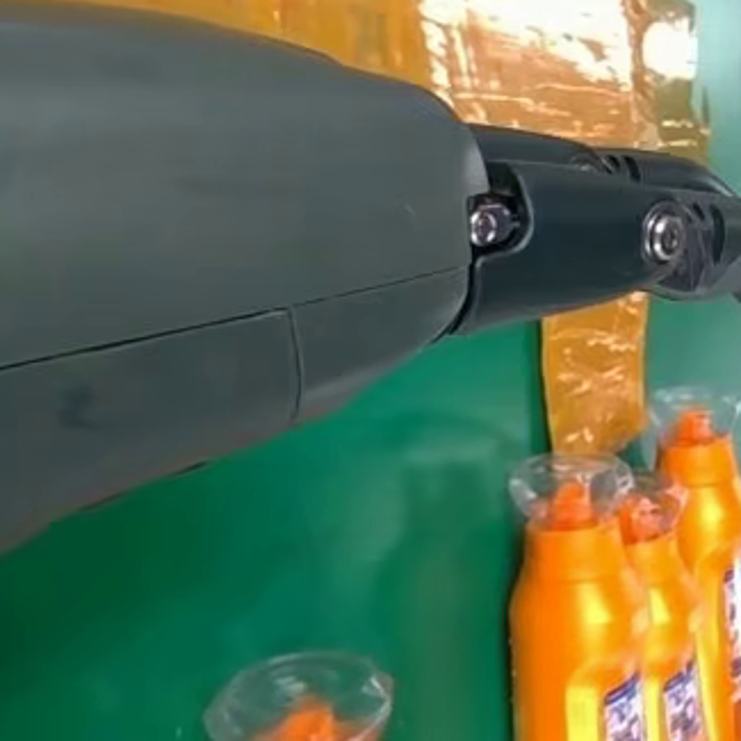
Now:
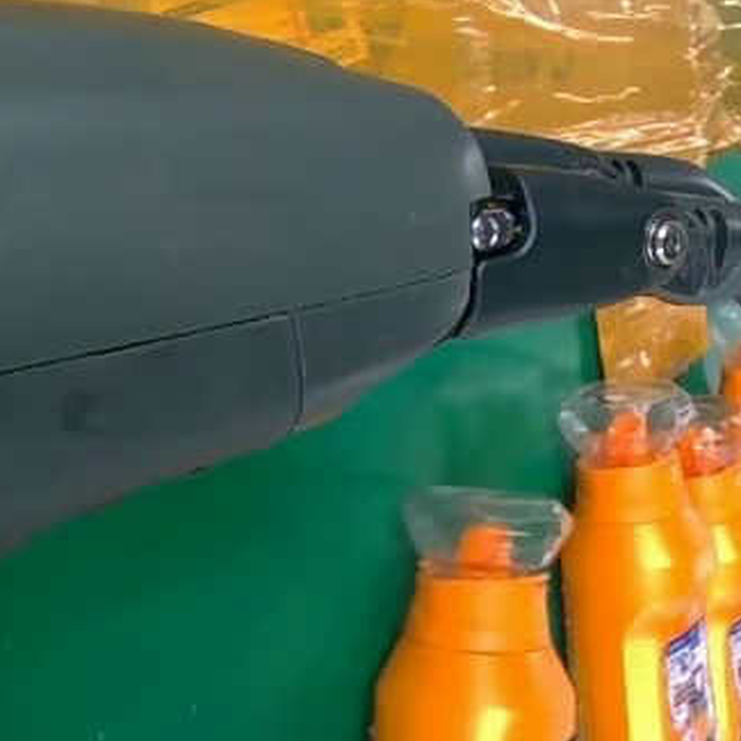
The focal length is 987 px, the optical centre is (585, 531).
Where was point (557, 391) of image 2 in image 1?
[509, 460]
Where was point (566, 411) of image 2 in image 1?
[516, 479]
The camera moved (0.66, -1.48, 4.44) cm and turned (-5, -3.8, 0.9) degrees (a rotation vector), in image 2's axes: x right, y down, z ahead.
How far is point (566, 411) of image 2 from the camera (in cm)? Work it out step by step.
Same point in image 1: (516, 479)
Lens distortion: small
With the camera's turn undone = (516, 479) rotated by (5, 3.8, -0.9) degrees = (580, 393)
Parallax in y = 393 − 411 = -18 px
Pixels from centre = 393 − 531 = -138 px
Depth = (focal length × move down − pixels from centre × move ahead) / parallax = (987 × (-1.48) − (-138) × 4.44) / (-18) = (-1460.76 − (-612.72)) / (-18) = -848.04 / (-18) = 47.1 cm
